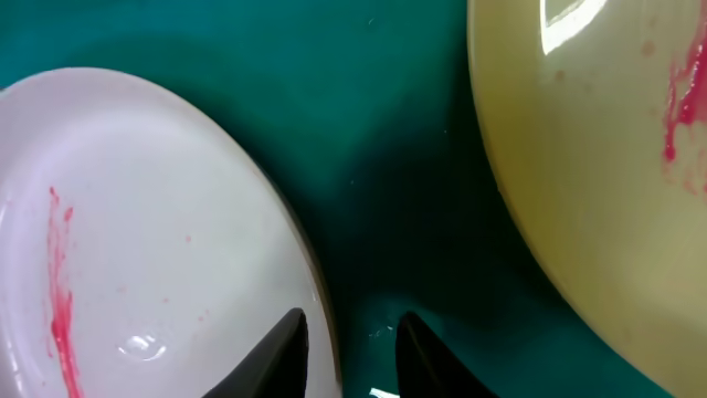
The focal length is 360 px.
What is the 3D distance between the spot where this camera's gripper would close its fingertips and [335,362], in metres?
0.025

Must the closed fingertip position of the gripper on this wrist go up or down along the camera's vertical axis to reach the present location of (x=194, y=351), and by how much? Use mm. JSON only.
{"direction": "down", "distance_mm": 22}

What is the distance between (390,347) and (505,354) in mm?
34

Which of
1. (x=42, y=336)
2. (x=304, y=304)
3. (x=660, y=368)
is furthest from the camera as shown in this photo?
(x=42, y=336)

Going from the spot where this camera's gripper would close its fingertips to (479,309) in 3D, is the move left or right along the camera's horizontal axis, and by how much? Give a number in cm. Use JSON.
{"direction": "right", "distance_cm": 3.9}

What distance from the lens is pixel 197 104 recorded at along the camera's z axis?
128mm

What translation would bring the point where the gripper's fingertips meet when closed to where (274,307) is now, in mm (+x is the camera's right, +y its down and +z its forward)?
(-25, 1, 23)

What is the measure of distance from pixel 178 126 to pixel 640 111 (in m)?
0.131

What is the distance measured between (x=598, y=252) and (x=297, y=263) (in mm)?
81

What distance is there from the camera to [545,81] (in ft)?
0.274

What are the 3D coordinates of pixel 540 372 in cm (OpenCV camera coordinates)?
(5.5, 5.0, 10.2)

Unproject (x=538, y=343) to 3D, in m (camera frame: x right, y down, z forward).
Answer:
(0.054, 0.042, 0.102)

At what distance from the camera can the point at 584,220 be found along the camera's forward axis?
0.086m

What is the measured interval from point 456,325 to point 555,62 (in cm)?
7.6

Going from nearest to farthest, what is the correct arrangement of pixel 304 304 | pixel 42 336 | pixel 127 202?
pixel 304 304 < pixel 127 202 < pixel 42 336

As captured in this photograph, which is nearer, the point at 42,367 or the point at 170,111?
the point at 170,111

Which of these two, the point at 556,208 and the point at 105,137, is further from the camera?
the point at 105,137

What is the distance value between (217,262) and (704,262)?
0.135 meters

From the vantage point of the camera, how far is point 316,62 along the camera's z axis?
11.4 cm

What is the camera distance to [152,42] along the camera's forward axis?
0.431 ft

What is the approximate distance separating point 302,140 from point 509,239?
2.76 inches

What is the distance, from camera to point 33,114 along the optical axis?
133 millimetres

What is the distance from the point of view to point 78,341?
153mm

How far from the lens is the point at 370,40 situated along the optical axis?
4.27 inches

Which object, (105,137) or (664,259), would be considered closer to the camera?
(664,259)

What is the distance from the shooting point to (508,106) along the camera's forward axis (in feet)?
0.280

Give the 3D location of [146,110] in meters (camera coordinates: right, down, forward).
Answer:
(-0.071, -0.030, 0.123)
